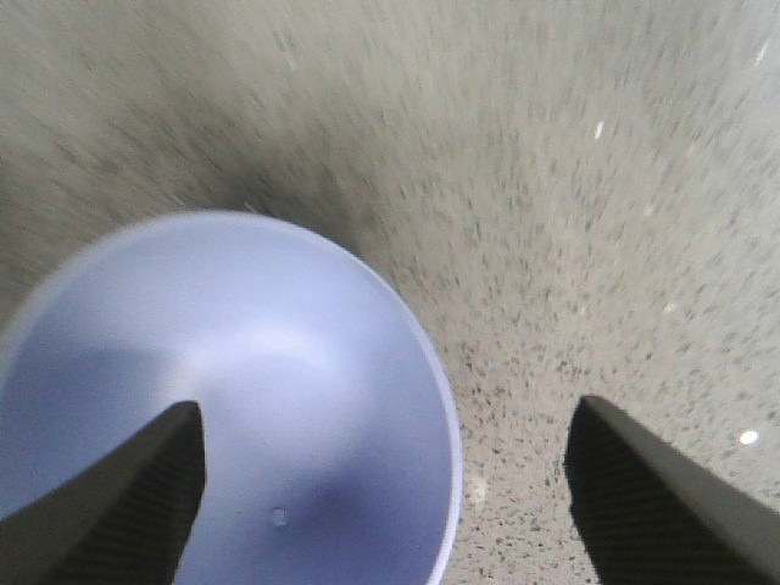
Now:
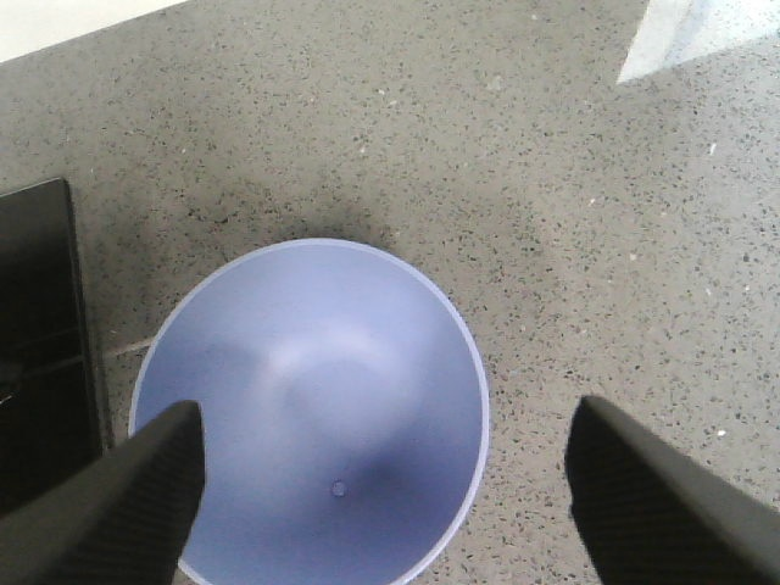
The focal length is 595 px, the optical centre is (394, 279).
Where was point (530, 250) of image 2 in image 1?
[516, 202]
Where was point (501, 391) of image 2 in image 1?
[477, 389]
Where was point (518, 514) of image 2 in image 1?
[498, 541]
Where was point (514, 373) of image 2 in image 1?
[495, 366]
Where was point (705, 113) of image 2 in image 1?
[752, 4]
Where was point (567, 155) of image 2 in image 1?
[567, 66]
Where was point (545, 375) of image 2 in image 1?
[533, 368]
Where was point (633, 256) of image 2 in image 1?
[648, 209]
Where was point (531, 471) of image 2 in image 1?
[515, 488]
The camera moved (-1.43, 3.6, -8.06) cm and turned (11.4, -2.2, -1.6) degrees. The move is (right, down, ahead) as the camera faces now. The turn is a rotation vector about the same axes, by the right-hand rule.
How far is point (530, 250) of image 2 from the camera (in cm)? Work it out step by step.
Match in image 1: (516, 202)
Lens distortion: small
Without the rotation = (516, 202) rotated by (-11.4, 2.2, 1.6) degrees = (540, 324)
Disparity in y = 324 - 250 = 74 px
Pixels from centre = 324 - 279 = 45 px
Depth = (focal length × move down - pixels from centre × move ahead) / disparity = (595 × 3.6 - 45 × (-8.06)) / 74 = (2142 - (-362.7)) / 74 = 2504.7 / 74 = 33.8 cm
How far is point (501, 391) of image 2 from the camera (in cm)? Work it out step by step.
Match in image 1: (477, 389)
Lens distortion: small
Without the rotation = (477, 389) rotated by (-11.4, 2.2, 1.6) degrees = (501, 522)
Disparity in y = 522 - 391 = 131 px
Pixels from centre = 522 - 279 = 243 px
Depth = (focal length × move down - pixels from centre × move ahead) / disparity = (595 × 3.6 - 243 × (-8.06)) / 131 = (2142 - (-1958.58)) / 131 = 4100.58 / 131 = 31.3 cm
